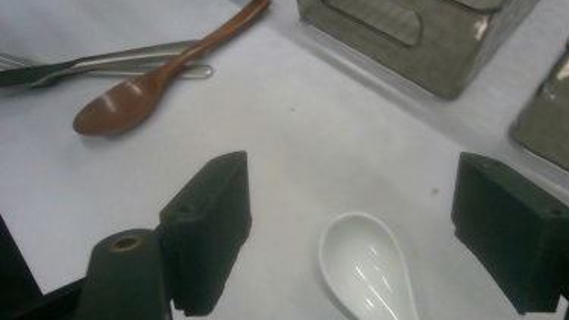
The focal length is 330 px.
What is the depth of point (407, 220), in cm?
19.5
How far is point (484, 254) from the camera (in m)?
0.083
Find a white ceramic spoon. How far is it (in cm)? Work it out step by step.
Pixel: (372, 272)
Opposite edges: (327, 286), (405, 266)
Span in the image = √((405 - 327)² + (286 - 266)²) = 81 px
Actual span ≈ 4.5 cm
Depth = focal length · actual span / span in the image = 330 · 4.5 / 81 = 18.3 cm
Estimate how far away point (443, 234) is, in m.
0.189
